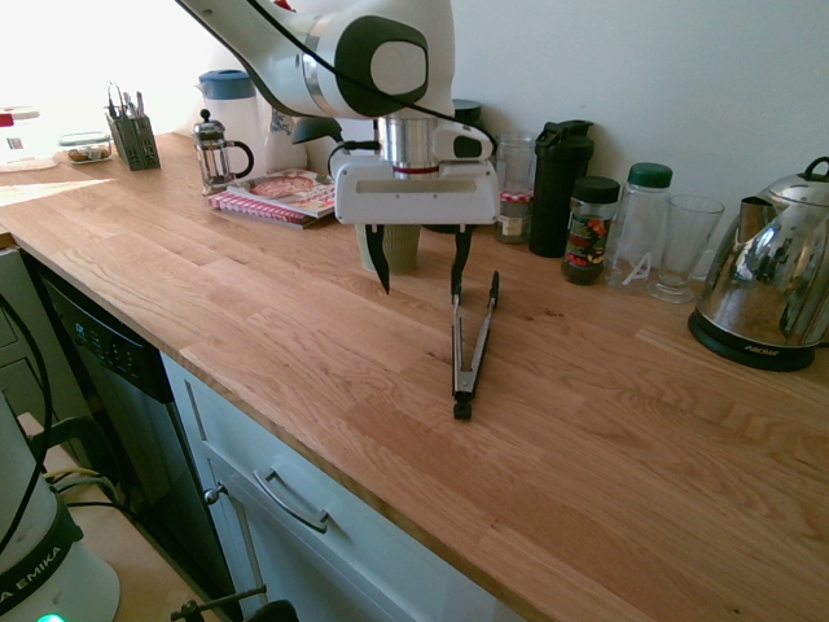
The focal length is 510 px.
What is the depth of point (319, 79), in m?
0.470
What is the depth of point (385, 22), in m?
0.456
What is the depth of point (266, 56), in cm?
50.7
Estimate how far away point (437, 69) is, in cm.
52.6
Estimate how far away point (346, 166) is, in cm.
59.5
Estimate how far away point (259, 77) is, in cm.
52.4
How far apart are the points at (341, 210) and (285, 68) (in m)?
0.171
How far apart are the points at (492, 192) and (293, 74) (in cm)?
24.6
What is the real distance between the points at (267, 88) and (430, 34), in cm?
17.6
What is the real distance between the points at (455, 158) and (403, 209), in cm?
8.8
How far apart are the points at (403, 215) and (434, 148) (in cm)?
9.2
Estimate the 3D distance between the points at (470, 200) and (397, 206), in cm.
8.8
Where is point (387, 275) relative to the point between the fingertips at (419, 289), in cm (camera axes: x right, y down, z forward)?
-4.0, -1.8, -1.5
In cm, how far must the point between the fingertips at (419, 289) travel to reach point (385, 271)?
5.3
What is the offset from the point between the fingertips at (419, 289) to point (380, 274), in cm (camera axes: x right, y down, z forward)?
-5.0, -1.9, -1.8
